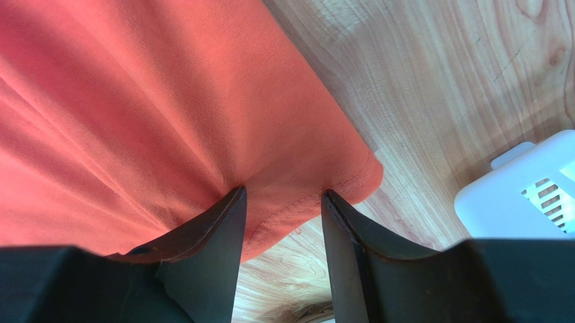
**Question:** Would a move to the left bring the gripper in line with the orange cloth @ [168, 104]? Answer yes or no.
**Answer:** Yes

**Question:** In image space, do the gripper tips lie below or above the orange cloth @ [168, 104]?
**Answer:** Below

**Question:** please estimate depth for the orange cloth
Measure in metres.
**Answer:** Roughly 0.118 m

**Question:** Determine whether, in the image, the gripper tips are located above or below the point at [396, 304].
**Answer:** Above

